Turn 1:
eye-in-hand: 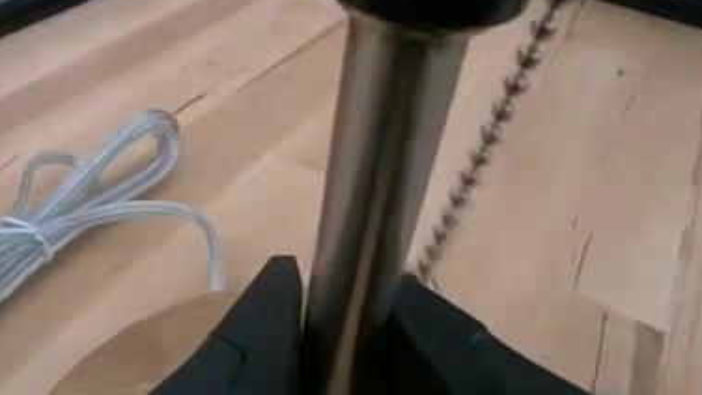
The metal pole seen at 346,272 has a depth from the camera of 0.07 m.
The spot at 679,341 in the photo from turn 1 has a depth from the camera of 0.24 m.
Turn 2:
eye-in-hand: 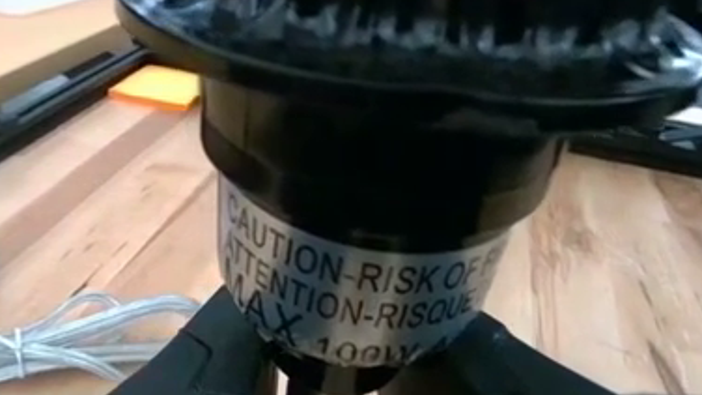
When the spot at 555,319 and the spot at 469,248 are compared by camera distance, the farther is the spot at 555,319.
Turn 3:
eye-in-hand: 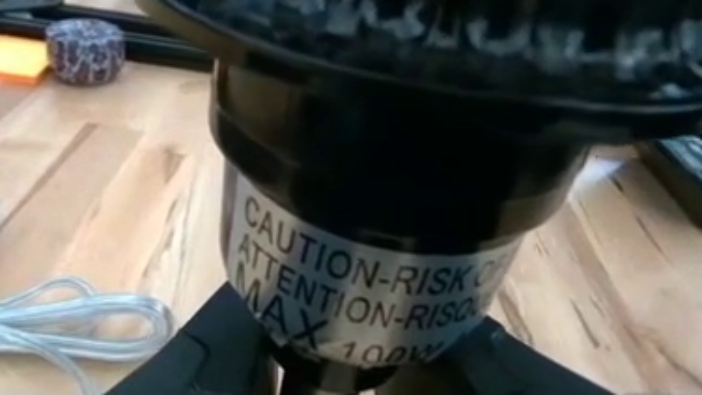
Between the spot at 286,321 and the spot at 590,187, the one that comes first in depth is the spot at 286,321.
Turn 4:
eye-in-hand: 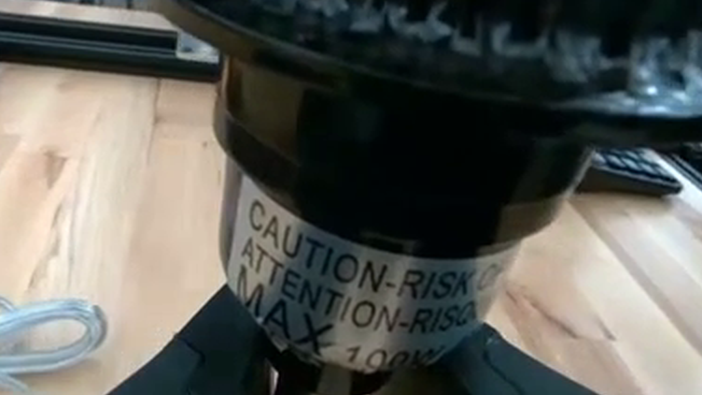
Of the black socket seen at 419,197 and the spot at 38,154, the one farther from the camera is the spot at 38,154.
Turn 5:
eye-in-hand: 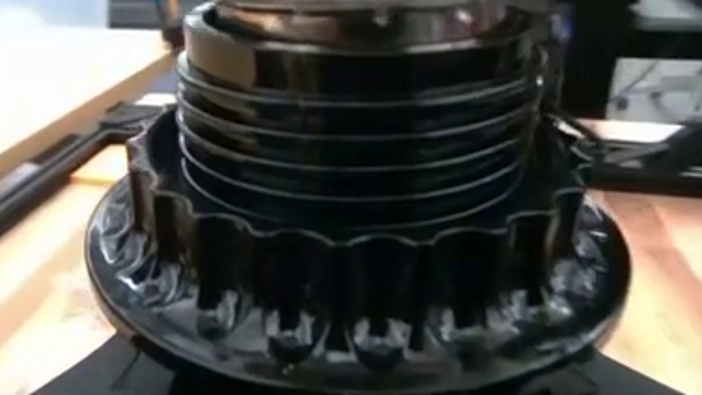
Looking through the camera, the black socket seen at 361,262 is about 0.06 m away.
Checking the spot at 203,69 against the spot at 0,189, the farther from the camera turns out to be the spot at 0,189.
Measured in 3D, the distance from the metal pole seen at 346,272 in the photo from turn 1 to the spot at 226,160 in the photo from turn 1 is 0.20 m.
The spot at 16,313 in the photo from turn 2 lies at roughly 0.25 m from the camera.
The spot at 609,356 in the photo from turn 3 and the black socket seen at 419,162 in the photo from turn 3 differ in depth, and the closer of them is the black socket seen at 419,162 in the photo from turn 3.
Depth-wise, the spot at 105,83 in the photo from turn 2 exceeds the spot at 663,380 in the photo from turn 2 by 0.16 m.
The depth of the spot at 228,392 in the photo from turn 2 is 0.06 m.
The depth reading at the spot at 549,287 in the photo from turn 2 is 0.33 m.
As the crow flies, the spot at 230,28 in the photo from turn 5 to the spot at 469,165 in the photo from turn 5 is 0.03 m.
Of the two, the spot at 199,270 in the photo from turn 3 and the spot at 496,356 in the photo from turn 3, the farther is the spot at 199,270 in the photo from turn 3.
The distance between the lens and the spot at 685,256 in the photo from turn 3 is 0.36 m.
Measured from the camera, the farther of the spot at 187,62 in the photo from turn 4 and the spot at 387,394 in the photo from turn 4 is the spot at 187,62 in the photo from turn 4.
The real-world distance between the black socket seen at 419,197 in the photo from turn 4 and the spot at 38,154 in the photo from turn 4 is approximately 0.31 m.
